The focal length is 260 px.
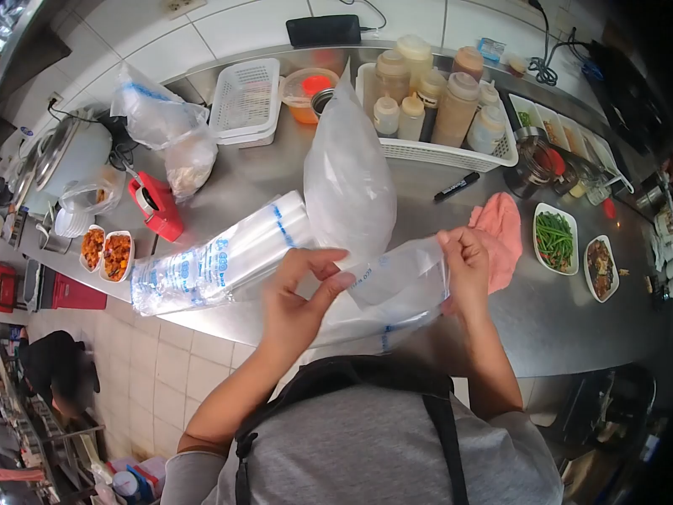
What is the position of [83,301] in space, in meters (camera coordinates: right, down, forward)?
(-1.874, 0.350, 1.211)

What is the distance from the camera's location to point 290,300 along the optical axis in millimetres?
235

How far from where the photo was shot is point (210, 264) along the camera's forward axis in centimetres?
46.0

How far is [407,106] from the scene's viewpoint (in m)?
0.411

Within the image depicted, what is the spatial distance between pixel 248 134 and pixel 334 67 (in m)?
0.302

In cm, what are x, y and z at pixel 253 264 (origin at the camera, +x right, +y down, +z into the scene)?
(-15.9, 2.2, 48.0)

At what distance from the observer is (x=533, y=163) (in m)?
0.407

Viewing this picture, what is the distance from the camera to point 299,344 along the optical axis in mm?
241

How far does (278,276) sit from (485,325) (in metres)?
0.274

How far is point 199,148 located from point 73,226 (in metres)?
0.628

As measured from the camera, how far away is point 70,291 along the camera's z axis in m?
1.094

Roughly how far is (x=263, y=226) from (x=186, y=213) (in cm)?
27.0

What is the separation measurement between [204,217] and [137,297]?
11.18 inches

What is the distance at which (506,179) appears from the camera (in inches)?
20.58

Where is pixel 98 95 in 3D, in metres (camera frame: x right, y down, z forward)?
(-0.899, -0.652, 0.539)

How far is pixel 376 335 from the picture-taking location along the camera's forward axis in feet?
1.467

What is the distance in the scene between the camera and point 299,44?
18.79 inches
